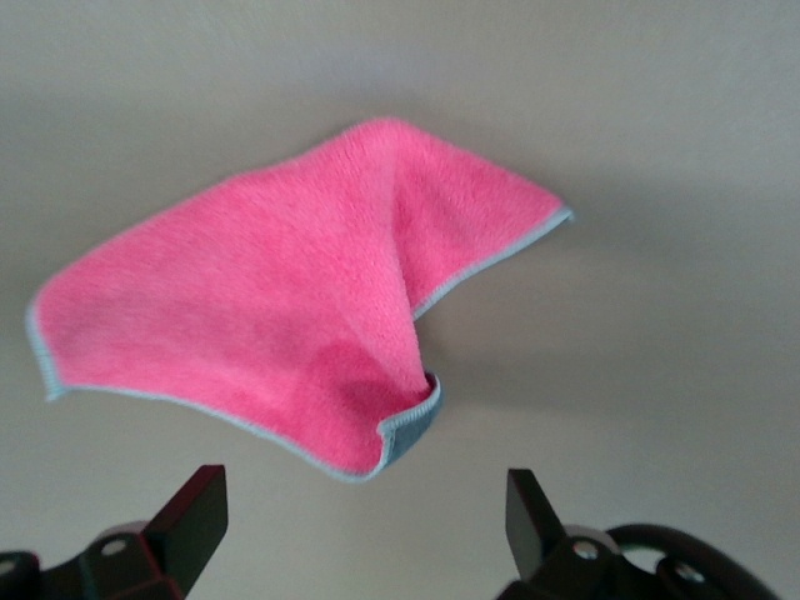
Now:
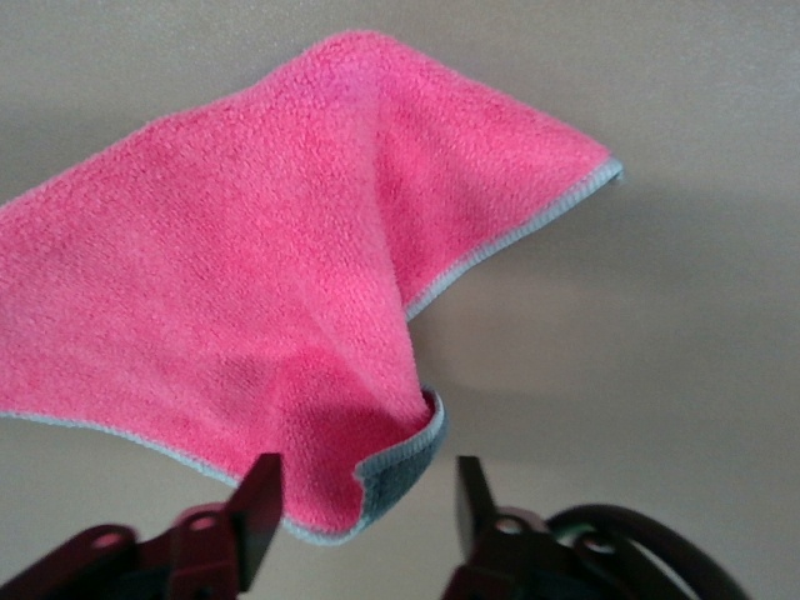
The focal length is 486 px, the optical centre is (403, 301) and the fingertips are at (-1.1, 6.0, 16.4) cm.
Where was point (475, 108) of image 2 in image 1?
[464, 172]
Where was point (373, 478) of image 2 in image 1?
[390, 432]
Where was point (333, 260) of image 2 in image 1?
[362, 279]
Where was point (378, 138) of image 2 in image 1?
[394, 191]
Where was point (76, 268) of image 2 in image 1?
[169, 280]
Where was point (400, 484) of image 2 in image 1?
[409, 438]
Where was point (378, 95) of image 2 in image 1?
[395, 162]
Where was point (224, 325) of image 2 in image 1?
[277, 323]
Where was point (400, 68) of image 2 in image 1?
[411, 144]
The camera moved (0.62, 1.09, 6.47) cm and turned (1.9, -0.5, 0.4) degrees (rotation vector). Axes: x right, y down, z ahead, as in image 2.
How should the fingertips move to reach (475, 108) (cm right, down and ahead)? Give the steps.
In image 1: (464, 172)
Lens distortion: small
With the camera's turn undone = (464, 172) rotated by (-1.9, 0.5, -0.4) degrees = (467, 189)
Shift in y = 189 - 108 = 81 px
Pixels from centre = 189 - 301 = -112 px
Depth = (focal length · move down - pixels from centre · move ahead) / shift = (486 · 1.09 - (-112) · 6.47) / 81 = (529.74 - (-724.64)) / 81 = 1254.38 / 81 = 15.5 cm
Right of the camera = (x - centre x) · depth / focal length = (475 - 403) · 15.5 / 486 = 2.3 cm
Down from the camera = (y - centre y) · depth / focal length = (108 - 301) · 15.5 / 486 = -6.2 cm
Offset = (right, down, depth) - fingertips = (2.3, -6.2, 15.5) - (-1.1, 6.0, 16.4) = (3.4, -12.2, -0.9) cm
If I closed now, would that point be between the fingertips? no
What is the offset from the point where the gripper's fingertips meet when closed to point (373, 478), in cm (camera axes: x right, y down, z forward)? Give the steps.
In image 1: (390, 432)
Lens distortion: small
With the camera's turn undone = (390, 432) rotated by (-1.9, 0.5, -0.4) degrees = (395, 449)
Shift in y = 449 - 478 = -29 px
Pixels from centre = 449 - 301 = 148 px
Depth = (focal length · move down - pixels from centre · move ahead) / shift = (486 · 1.09 - 148 · 6.47) / (-29) = (529.74 - 957.56) / (-29) = -427.82 / (-29) = 14.8 cm
Right of the camera = (x - centre x) · depth / focal length = (373 - 403) · 14.8 / 486 = -0.9 cm
Down from the camera = (y - centre y) · depth / focal length = (478 - 301) · 14.8 / 486 = 5.4 cm
Offset = (right, down, depth) - fingertips = (-0.9, 5.4, 14.8) - (-1.1, 6.0, 16.4) = (0.2, -0.6, -1.6) cm
If I closed now, would that point be between the fingertips? yes
